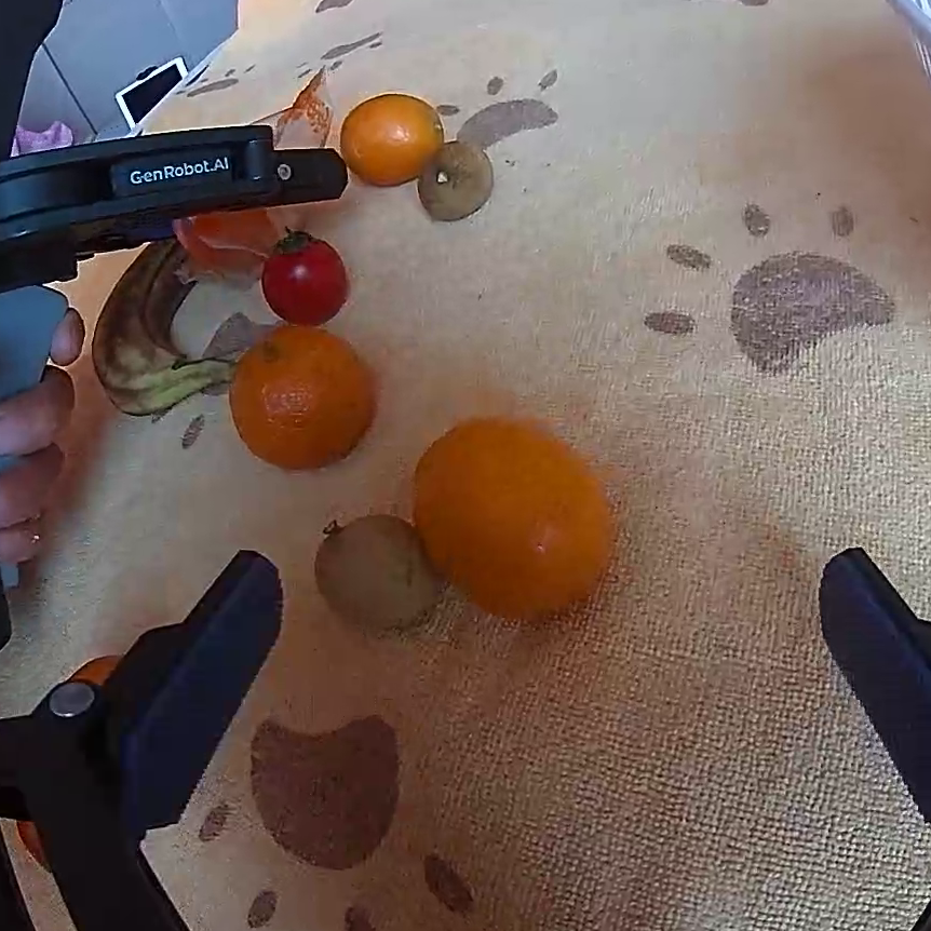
- Suppose the orange near (x=512, y=518) and the tomato near (x=302, y=274) were aligned directly in front of the lens, one behind the other. Which would be hidden, the tomato near (x=302, y=274) or the orange near (x=512, y=518)?
- The tomato
- In an unmirrored copy of the camera image, which side of the tomato near (x=302, y=274) would the orange near (x=512, y=518) appear on: right or left?
- Right
- To have a horizontal scan of the image reach the orange near (x=512, y=518) only after the tomato near (x=302, y=274), should it begin at the left or right edge?
- Left
- If a scanner read this picture from top to bottom, which of the tomato near (x=302, y=274) or the orange near (x=512, y=518) would get scanned first?
- The tomato
- If you cropped rows off the bottom of the photo one at a time, which of the tomato near (x=302, y=274) or the orange near (x=512, y=518) would disappear first?
- The orange
